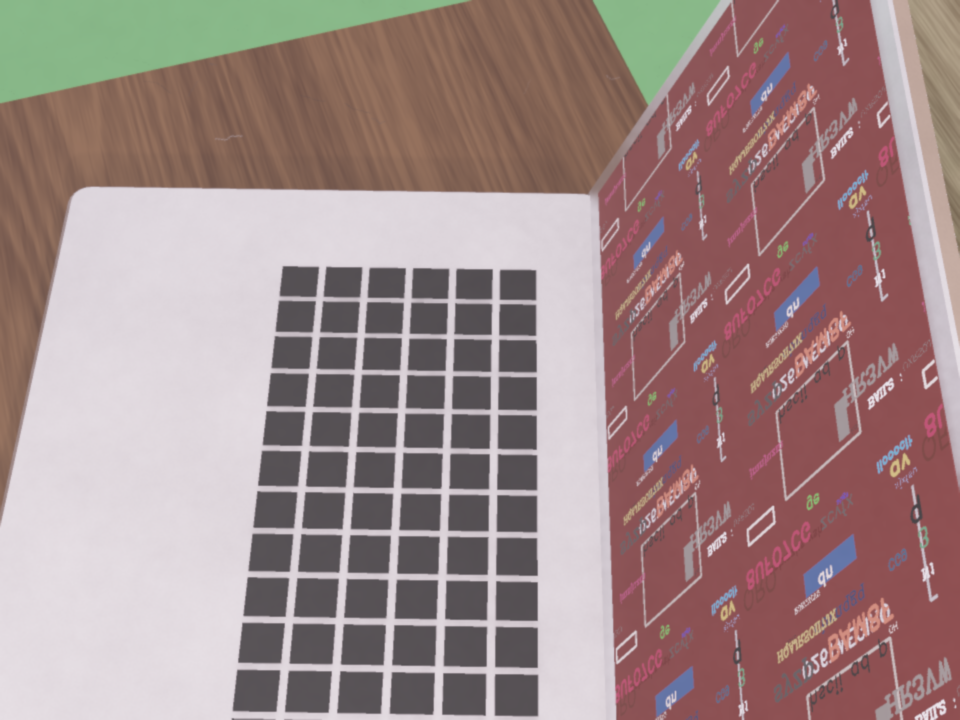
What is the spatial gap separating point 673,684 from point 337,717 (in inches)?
4.98

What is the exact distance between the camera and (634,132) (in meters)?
0.686

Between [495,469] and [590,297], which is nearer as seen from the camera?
[495,469]

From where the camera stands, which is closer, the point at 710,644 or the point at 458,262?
the point at 710,644

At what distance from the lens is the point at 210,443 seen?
0.644m

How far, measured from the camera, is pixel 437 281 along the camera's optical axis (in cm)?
69.1

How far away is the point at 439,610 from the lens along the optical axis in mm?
601

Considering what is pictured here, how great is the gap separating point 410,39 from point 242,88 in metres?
0.088

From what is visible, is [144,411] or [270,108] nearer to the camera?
[144,411]

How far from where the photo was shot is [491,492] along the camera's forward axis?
631 millimetres

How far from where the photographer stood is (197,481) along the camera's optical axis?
2.079 feet

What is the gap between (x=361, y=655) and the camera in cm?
59.0

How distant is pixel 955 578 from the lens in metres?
0.399

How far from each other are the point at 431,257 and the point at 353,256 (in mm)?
34

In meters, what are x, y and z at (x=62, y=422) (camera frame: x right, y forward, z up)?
(-0.170, 0.650, -0.026)

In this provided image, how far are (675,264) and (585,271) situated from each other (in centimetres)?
9.0

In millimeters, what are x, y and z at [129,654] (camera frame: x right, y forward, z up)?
(-130, 591, -109)
